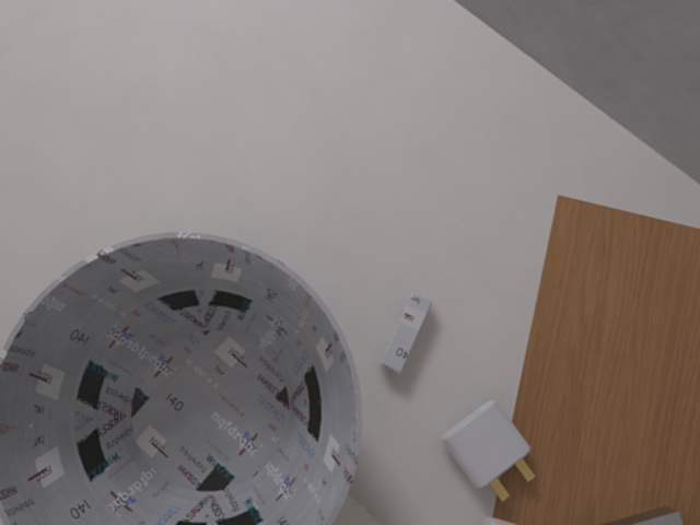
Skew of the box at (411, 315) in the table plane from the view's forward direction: 25°
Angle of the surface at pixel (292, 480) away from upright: 31°
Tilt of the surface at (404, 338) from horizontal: 0°
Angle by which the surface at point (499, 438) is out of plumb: 90°
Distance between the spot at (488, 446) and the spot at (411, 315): 102 mm
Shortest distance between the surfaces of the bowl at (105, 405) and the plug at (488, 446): 84 mm
